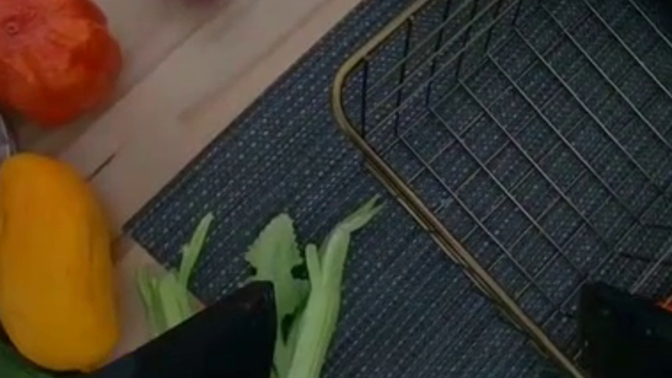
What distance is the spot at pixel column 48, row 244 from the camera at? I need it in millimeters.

301 millimeters

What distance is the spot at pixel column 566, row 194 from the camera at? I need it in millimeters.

376 millimeters

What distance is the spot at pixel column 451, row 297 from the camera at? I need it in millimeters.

357 millimeters

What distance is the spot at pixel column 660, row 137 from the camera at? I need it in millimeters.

389 millimeters

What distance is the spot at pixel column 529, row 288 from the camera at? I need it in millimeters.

363 millimeters

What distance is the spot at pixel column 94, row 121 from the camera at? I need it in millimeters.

356 millimeters

